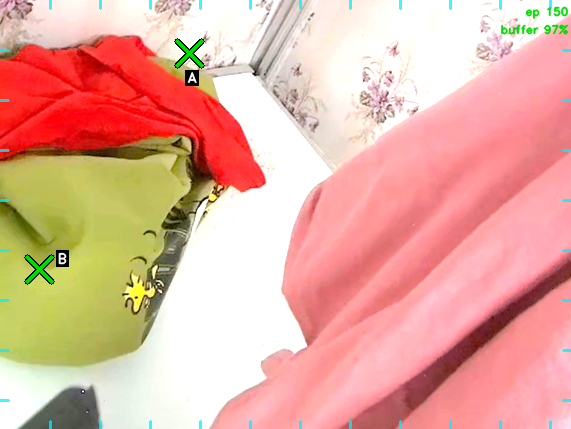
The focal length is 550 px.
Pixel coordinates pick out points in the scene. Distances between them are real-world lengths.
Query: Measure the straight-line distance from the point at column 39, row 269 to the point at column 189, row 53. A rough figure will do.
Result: Approximately 476 millimetres
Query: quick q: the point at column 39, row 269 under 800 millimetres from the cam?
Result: Yes
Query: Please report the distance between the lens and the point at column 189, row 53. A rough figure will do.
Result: Approximately 867 millimetres
